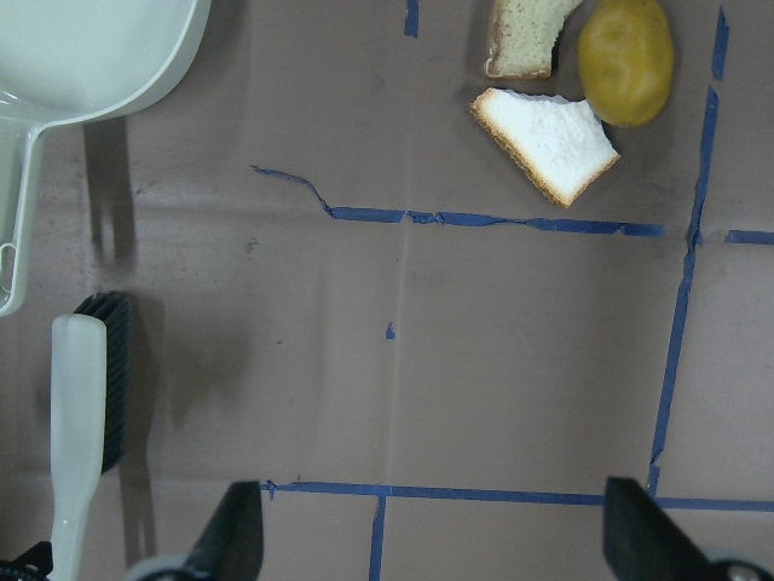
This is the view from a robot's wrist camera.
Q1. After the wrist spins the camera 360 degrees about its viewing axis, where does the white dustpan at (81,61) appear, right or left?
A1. left

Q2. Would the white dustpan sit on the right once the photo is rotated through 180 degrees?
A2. yes

